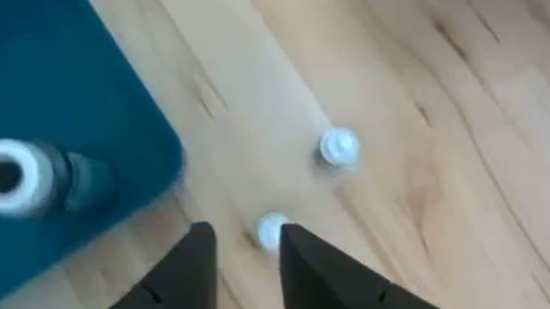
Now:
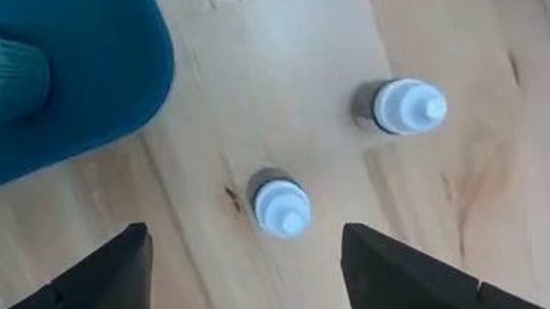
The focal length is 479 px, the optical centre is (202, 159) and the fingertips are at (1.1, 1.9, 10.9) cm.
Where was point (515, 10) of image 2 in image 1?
[408, 75]
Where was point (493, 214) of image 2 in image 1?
[440, 217]
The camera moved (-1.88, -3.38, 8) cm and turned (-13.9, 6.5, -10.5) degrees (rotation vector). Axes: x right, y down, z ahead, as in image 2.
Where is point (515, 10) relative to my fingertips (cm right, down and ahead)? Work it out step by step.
Same point in image 1: (408, 75)
Lens distortion: small
With the camera's turn undone = (408, 75) rotated by (13.9, -6.5, 10.5) degrees = (380, -9)
Parallax in x = 380 - 515 = -135 px
Pixels from centre = 380 - 202 = 178 px
Depth = (focal length · move right - pixels from centre · move ahead) / parallax = (479 · (-1.88) - 178 · 8) / (-135) = (-900.52 - 1424) / (-135) = -2324.52 / (-135) = 17.2 cm
Right of the camera ≈ 11.4 cm
Down from the camera ≈ -5.4 cm
From the fingertips = (right, down, depth) - fingertips = (11.4, -5.4, 17.2) - (1.1, 1.9, 10.9) = (10.3, -7.3, 6.3) cm
Between the fingers? no
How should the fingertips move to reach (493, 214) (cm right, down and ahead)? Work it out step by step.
Same point in image 1: (440, 217)
Lens distortion: small
With the camera's turn undone = (440, 217) rotated by (13.9, -6.5, 10.5) degrees = (371, 136)
Parallax in x = 371 - 493 = -122 px
Pixels from centre = 371 - 202 = 169 px
Depth = (focal length · move right - pixels from centre · move ahead) / parallax = (479 · (-1.88) - 169 · 8) / (-122) = (-900.52 - 1352) / (-122) = -2252.52 / (-122) = 18.5 cm
Right of the camera = (x - centre x) · depth / focal length = (493 - 202) · 18.5 / 479 = 11.2 cm
Down from the camera = (y - centre y) · depth / focal length = (214 - 159) · 18.5 / 479 = 2.1 cm
From the fingertips = (right, down, depth) - fingertips = (11.2, 2.1, 18.5) - (1.1, 1.9, 10.9) = (10.1, 0.2, 7.6) cm
Between the fingers? no
